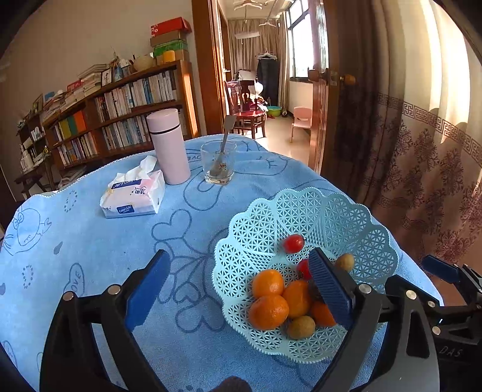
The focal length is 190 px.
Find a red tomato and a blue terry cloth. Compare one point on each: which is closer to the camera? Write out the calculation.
Red tomato: at (293, 242), depth ≈ 22.5 cm
Blue terry cloth: at (199, 211), depth ≈ 31.8 cm
Depths: 22.5 < 31.8
Closer to the camera: red tomato
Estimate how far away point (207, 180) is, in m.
0.392
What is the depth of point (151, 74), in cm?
90.5
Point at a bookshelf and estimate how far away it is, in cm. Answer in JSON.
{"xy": [91, 138], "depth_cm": 114.8}
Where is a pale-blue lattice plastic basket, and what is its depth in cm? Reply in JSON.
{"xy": [337, 225], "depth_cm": 23.4}
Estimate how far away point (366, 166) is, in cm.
72.0
